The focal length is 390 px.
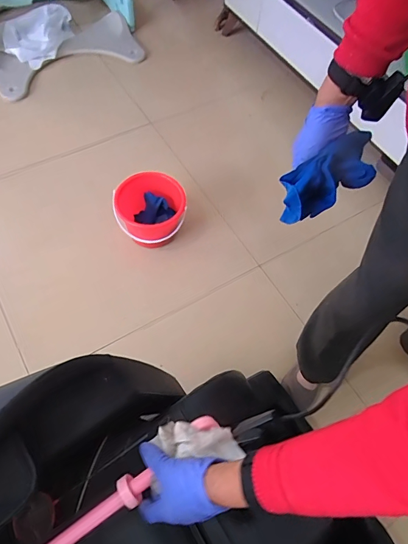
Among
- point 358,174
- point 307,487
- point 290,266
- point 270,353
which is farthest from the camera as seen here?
point 290,266

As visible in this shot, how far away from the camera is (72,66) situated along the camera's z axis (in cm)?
174.0

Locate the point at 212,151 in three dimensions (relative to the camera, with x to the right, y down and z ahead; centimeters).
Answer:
(3.7, -53.5, 171.6)

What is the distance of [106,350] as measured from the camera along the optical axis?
114.3cm

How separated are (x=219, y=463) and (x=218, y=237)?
3.168ft

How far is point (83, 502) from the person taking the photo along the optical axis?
549 mm

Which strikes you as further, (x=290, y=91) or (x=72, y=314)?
(x=290, y=91)

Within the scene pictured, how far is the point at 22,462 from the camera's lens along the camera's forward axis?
0.448m

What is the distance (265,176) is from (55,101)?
0.987 meters

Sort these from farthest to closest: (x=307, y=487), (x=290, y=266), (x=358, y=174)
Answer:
(x=290, y=266) > (x=358, y=174) > (x=307, y=487)

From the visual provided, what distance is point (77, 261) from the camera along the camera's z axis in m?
1.368

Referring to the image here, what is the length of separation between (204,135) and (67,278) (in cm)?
86.2

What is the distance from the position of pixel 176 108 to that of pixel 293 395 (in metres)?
1.257

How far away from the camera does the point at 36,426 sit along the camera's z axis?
0.490 meters

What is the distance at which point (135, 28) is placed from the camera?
188.9 centimetres

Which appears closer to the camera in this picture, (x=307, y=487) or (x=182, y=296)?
(x=307, y=487)

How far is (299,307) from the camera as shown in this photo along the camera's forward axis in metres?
1.237

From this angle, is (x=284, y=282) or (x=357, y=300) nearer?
(x=357, y=300)

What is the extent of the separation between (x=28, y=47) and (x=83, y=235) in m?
0.972

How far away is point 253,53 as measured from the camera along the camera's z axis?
1.895 meters

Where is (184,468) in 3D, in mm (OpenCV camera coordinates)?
(-24, 235, 461)

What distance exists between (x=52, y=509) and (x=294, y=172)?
2.085 feet

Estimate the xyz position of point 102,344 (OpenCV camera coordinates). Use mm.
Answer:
(-303, 216, 1147)
